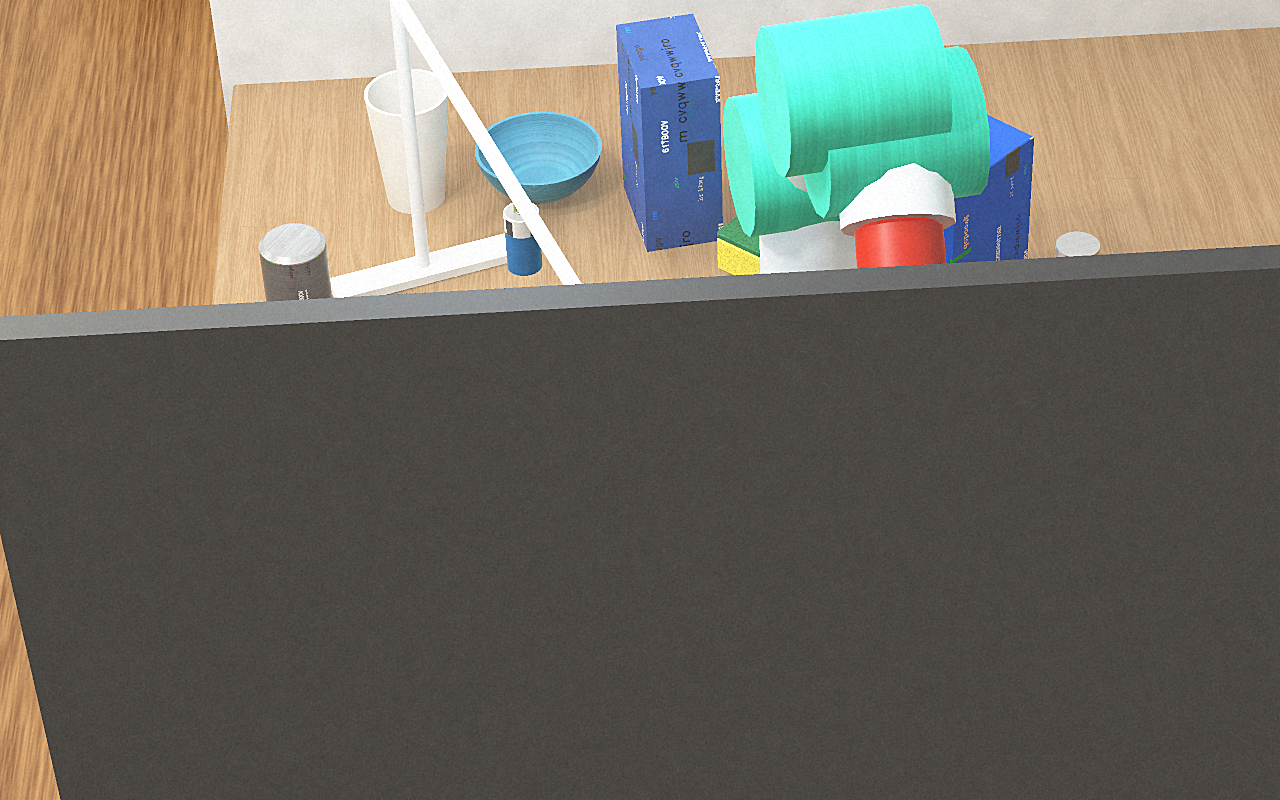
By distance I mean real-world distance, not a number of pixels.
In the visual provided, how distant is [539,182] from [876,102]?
0.598 m

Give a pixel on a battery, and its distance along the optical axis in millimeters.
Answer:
(520, 244), 2252 millimeters

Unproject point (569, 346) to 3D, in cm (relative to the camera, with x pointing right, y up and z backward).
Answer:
(-3.7, 2.8, -161.7)

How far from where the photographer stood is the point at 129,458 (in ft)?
5.419

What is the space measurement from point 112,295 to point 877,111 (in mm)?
2121

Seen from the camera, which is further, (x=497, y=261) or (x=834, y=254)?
(x=497, y=261)

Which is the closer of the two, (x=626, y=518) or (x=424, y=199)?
(x=626, y=518)

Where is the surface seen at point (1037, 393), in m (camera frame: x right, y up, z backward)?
(0.213, 0.003, -1.652)

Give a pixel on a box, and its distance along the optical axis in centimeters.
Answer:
[670,131], 255.3 centimeters

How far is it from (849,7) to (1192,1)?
12.50 inches

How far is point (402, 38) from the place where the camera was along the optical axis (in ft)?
8.052

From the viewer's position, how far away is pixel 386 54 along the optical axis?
283.3cm

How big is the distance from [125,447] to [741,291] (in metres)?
0.341

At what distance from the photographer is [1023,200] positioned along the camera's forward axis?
2491 mm

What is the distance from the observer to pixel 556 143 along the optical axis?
2.726 m

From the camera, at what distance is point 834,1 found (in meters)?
2.819

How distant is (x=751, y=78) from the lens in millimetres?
2825

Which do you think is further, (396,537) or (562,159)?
(562,159)

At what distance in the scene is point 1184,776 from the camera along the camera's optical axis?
185.0 centimetres
